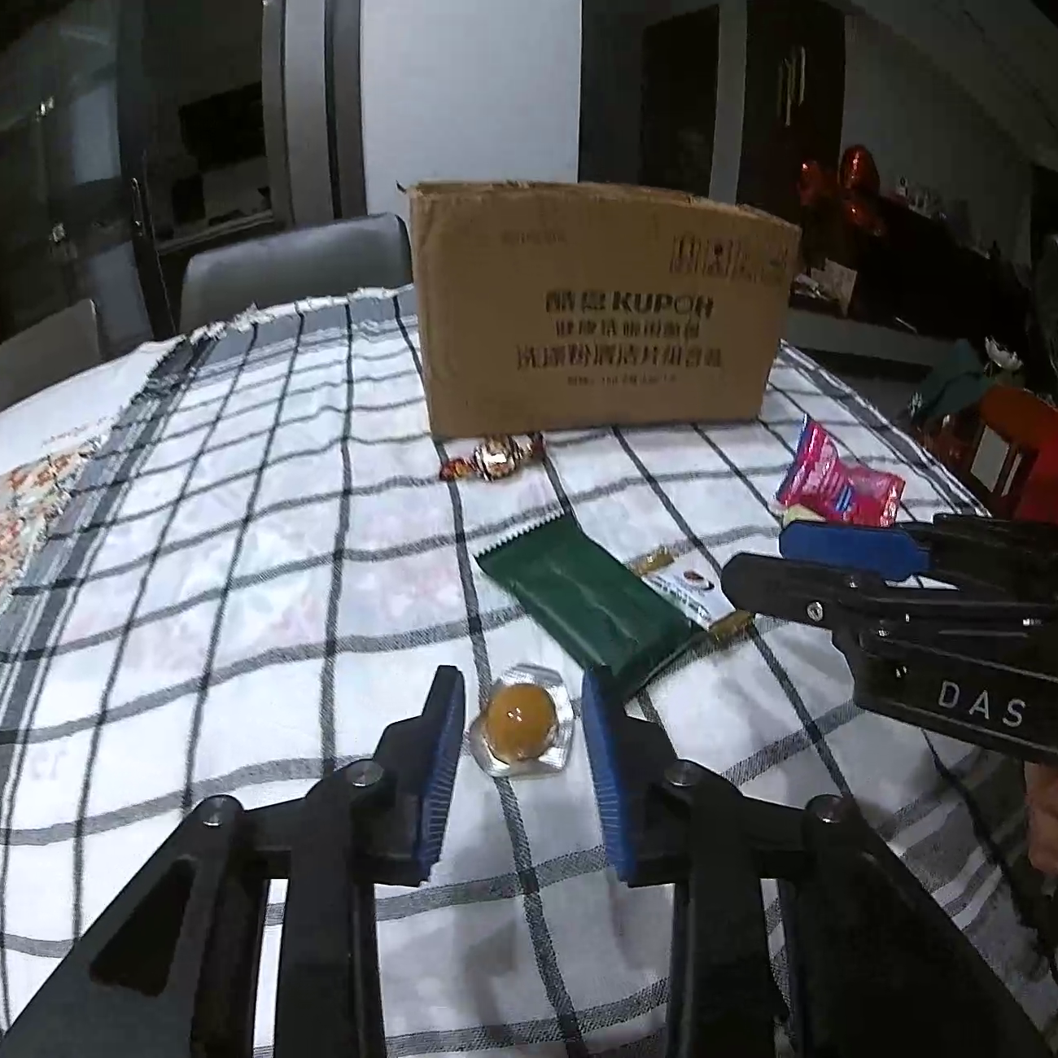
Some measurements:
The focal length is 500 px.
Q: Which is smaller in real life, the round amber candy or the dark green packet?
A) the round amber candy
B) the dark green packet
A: A) the round amber candy
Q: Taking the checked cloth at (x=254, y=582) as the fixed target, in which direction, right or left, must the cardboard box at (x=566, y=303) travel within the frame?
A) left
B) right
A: A) left
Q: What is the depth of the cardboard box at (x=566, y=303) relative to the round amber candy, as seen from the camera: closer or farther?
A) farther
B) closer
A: A) farther
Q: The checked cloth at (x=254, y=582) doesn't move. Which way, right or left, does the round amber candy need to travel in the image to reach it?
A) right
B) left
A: B) left
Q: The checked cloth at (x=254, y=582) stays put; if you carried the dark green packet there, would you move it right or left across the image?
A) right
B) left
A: B) left
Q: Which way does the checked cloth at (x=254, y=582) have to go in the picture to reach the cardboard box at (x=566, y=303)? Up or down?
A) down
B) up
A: B) up
